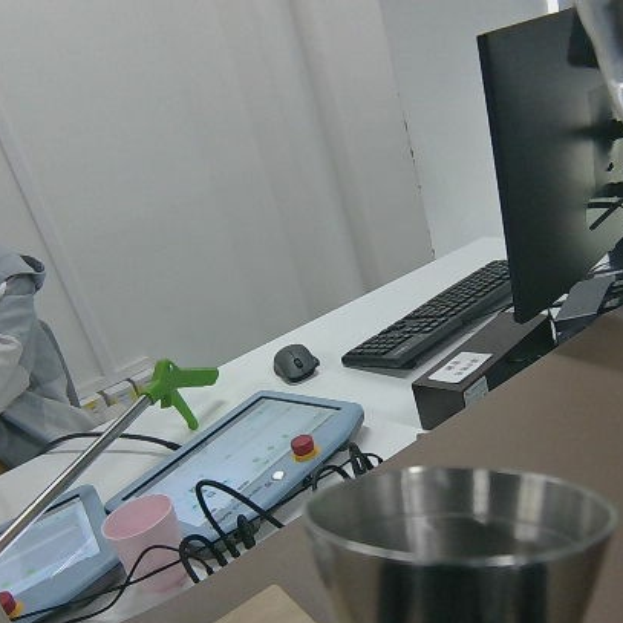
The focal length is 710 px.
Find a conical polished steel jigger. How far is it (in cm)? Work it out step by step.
Position in the image: (459, 573)
Endpoints: (331, 601), (587, 601)
Span in the image = 587 - 331 = 256 px
Physical span ≈ 3.6 cm
Distance = focal length · physical span / span in the image = 710 · 3.6 / 256 = 10.0 cm
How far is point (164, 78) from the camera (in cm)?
235.6
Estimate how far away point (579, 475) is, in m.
0.60
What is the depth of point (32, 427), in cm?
118.0
